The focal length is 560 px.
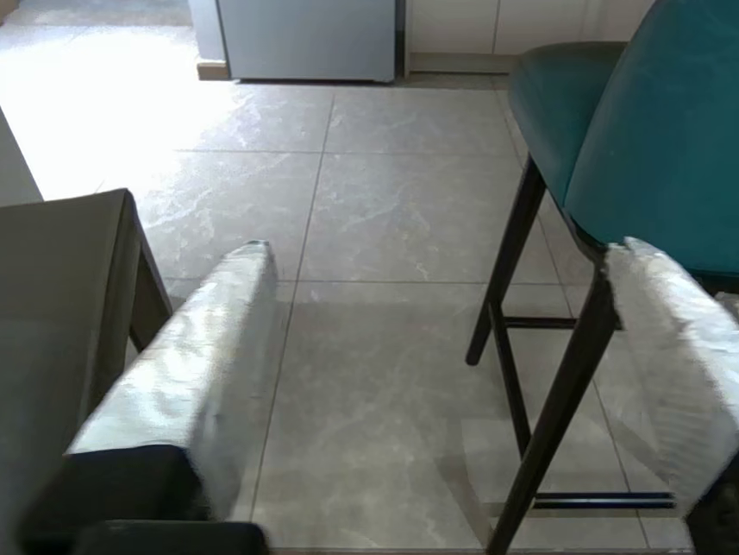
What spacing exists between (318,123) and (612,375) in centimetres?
124.3

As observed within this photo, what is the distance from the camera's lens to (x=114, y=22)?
265.2 centimetres

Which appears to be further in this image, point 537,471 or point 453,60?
point 453,60

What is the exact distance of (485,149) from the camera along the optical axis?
5.672ft

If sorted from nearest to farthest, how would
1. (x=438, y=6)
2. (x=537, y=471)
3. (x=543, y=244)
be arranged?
(x=537, y=471), (x=543, y=244), (x=438, y=6)

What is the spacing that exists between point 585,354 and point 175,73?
206.3cm

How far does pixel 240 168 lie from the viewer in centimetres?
164.5

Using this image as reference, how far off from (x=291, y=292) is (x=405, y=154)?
66.9 cm

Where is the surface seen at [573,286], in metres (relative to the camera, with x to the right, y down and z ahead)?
(0.463, 0.021, 1.251)

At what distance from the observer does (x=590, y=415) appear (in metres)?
0.986

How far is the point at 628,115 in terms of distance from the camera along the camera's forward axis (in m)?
0.394

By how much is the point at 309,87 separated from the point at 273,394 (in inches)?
54.67

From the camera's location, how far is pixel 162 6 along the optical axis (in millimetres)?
2828

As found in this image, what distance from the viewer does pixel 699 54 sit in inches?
13.01

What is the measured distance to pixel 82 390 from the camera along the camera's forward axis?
1.086 ft

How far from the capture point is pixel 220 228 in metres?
1.421

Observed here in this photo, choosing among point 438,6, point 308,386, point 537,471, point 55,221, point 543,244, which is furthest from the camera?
point 438,6

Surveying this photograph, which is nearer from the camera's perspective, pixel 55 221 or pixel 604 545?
pixel 55 221

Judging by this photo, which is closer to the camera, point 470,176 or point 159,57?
point 470,176

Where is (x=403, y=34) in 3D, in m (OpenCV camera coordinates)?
(0.127, -0.879, 2.047)

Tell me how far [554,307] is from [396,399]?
427 mm

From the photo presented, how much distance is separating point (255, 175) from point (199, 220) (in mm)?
249

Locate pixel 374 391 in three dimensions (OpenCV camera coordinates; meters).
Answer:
(0.010, 0.210, 1.034)
